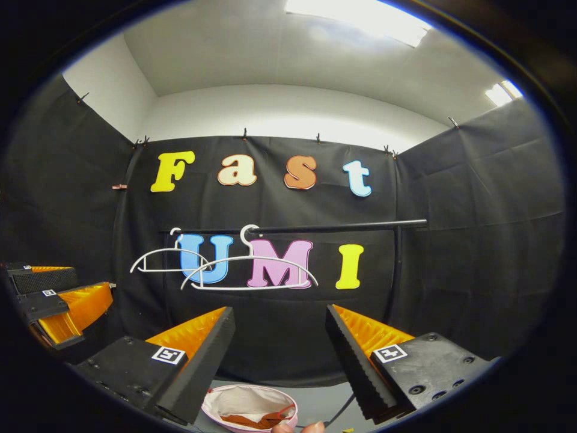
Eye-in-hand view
How far away from the viewer does the rail at (326, 228) sit, in cm? -> 40.6
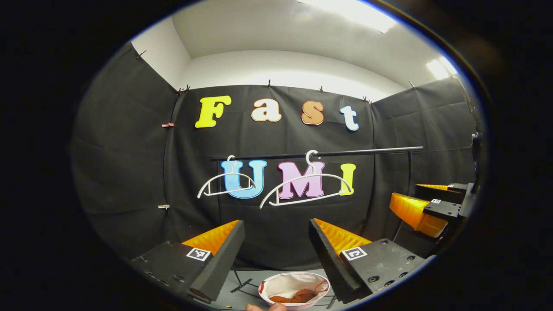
How far away from the viewer does the spot at (291, 163) sit, in cm? -> 99.6
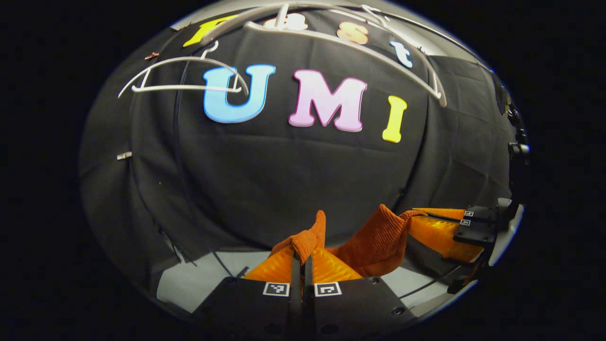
How far away from the viewer does the spot at (178, 145) sit, in cm? -> 52.9
